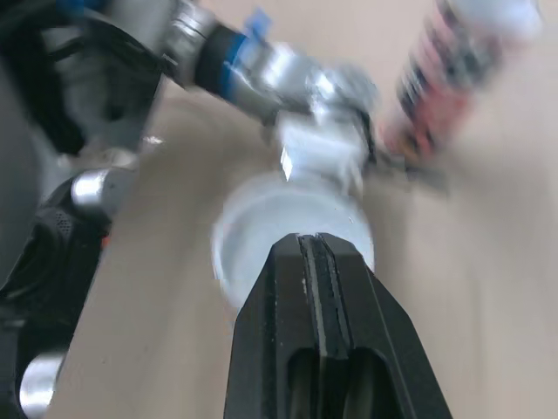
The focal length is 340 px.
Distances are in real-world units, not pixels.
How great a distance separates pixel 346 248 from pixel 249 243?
6.6 cm

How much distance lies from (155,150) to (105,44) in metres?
0.099

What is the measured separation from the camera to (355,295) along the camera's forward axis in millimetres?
64

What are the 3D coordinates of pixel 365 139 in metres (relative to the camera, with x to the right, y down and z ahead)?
(0.061, -0.052, 0.242)

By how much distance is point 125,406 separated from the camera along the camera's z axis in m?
0.225

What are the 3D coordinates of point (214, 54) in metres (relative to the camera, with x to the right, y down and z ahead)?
(-0.051, -0.122, 0.261)

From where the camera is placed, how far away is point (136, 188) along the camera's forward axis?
309 mm

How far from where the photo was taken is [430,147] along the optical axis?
310 millimetres

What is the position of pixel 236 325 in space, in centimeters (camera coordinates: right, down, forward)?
(-0.8, 2.1, 6.3)

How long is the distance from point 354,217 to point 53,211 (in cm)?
45.0

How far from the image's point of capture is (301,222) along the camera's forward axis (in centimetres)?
14.1

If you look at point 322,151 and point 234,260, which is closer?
point 234,260

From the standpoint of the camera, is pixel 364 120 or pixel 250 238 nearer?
pixel 250 238

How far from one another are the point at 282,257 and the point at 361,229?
7.2 cm

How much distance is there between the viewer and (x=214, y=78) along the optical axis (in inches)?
10.59

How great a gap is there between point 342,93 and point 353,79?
1.7 cm

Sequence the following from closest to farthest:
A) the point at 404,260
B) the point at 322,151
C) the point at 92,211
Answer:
the point at 322,151, the point at 404,260, the point at 92,211

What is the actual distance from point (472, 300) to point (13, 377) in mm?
453

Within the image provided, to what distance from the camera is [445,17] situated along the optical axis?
0.235 m

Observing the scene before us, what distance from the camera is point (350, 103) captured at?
0.239 m

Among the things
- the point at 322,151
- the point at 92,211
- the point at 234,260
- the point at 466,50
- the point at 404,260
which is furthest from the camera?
the point at 92,211

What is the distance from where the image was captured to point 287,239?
0.082 metres

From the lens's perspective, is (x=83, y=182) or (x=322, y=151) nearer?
(x=322, y=151)
